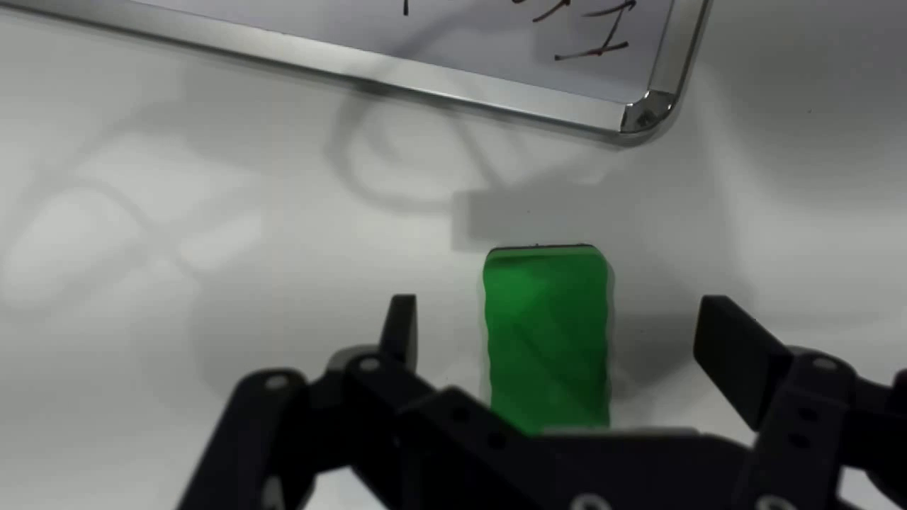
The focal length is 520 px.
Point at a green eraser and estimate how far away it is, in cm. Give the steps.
Pixel: (546, 280)
Edge pixels: (487, 342), (605, 337)
Apparent size = √((605 - 487)² + (342 - 337)²) = 118 px
Actual size ≈ 5.4 cm
Distance = focal length · actual size / apparent size = 520 · 5.4 / 118 = 23.8 cm
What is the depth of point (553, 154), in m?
0.24
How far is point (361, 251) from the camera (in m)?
0.26
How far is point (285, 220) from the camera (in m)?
0.26
